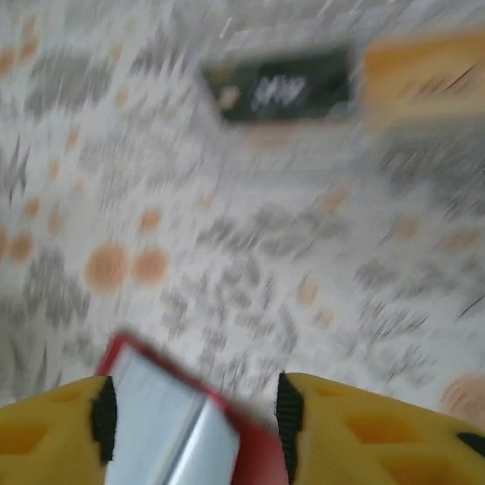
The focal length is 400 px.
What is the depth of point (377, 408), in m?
0.071
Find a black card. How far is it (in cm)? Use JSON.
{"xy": [305, 85], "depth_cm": 22.9}
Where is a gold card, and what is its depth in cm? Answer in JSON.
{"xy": [451, 75], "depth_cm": 19.5}
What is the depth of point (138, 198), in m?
0.327
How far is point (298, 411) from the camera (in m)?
0.073
